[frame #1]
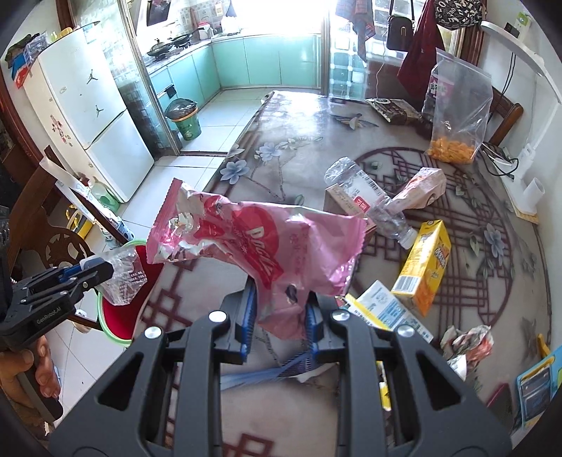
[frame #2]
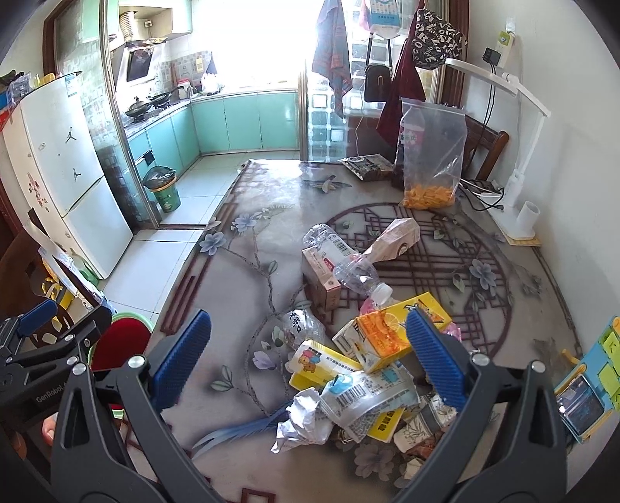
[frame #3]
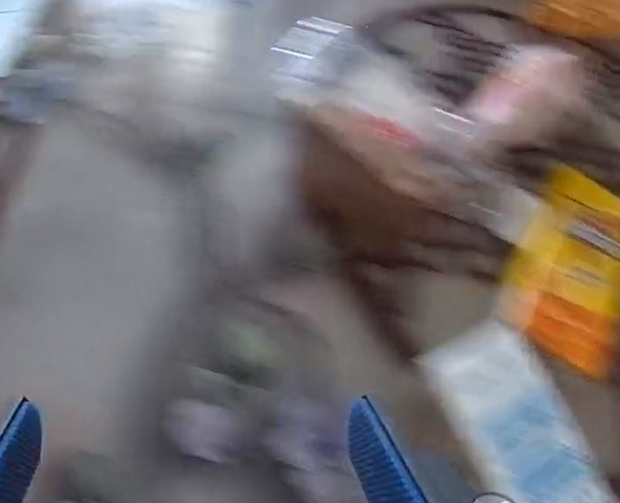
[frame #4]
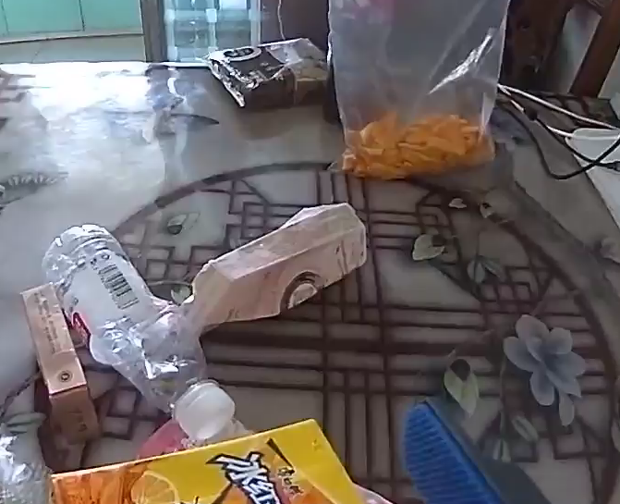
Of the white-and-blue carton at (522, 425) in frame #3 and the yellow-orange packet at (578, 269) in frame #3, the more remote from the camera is the yellow-orange packet.
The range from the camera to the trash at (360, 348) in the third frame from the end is 23.5cm.
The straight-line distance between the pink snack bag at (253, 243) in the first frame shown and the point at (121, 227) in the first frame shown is 76.1cm.
